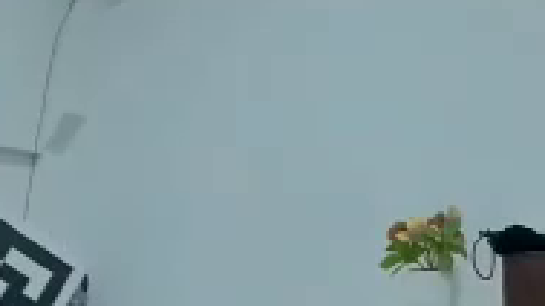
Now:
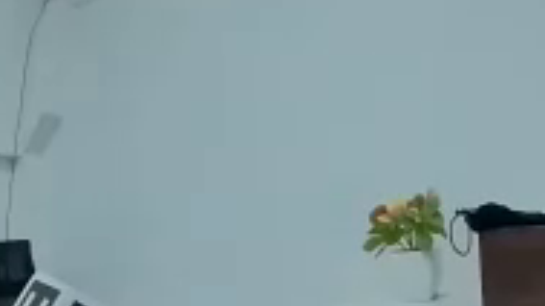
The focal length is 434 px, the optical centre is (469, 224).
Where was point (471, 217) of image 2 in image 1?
[495, 240]
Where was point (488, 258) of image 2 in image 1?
[512, 283]
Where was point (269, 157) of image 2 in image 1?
[291, 166]
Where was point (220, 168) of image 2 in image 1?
[241, 176]
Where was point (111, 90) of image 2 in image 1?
[136, 93]
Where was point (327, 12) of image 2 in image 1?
[354, 23]
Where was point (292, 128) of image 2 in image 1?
[315, 138]
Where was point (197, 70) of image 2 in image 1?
[222, 77]
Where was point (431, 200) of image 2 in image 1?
[452, 219]
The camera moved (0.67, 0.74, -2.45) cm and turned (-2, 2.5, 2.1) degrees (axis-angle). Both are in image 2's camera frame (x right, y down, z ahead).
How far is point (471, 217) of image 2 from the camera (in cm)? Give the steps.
Same point in image 1: (495, 240)
Lens distortion: small
Without the rotation = (495, 240) rotated by (2, -2.5, -2.1) degrees = (476, 224)
Parallax in y = 224 - 217 = 7 px, too small to triangulate
Depth by eye ≈ 47.7 cm
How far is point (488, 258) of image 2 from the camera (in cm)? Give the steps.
Same point in image 1: (512, 283)
Lens distortion: small
Without the rotation = (512, 283) rotated by (2, -2.5, -2.1) degrees = (495, 266)
Parallax in y = 266 - 258 = 8 px, too small to triangulate
Depth by eye ≈ 47.1 cm
